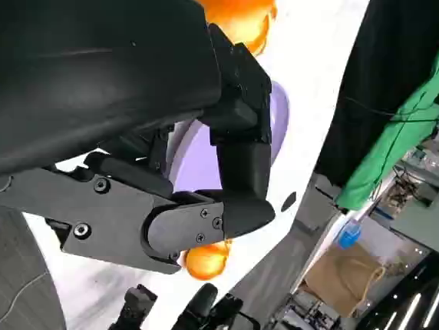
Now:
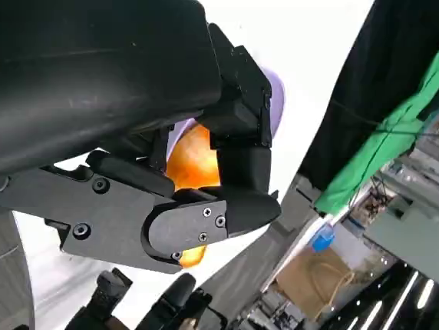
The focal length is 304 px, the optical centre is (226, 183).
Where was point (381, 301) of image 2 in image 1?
[419, 294]
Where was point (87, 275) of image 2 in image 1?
[116, 293]
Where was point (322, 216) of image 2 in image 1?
[345, 213]
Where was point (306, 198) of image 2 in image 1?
[326, 195]
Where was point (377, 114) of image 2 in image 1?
[390, 104]
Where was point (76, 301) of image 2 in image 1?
[106, 319]
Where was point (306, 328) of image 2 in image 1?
[343, 327]
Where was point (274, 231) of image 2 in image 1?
[298, 231]
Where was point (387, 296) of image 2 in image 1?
[426, 288]
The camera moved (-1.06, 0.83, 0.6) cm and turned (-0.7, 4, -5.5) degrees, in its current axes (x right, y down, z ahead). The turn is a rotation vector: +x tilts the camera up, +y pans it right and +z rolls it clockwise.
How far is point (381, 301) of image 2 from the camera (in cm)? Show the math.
Match in image 1: (419, 294)
Lens distortion: small
Without the rotation = (419, 294) rotated by (0.7, -4, 5.5) degrees = (379, 302)
Disparity in x = 379 - 381 = -2 px, too small to triangulate
Depth ≈ 399.1 cm
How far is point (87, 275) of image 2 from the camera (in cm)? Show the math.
Match in image 1: (116, 293)
Lens distortion: small
Without the rotation = (116, 293) rotated by (0.7, -4, 5.5) degrees = (82, 280)
Disparity in x = 82 - 87 = -5 px, too small to triangulate
Depth ≈ 35.9 cm
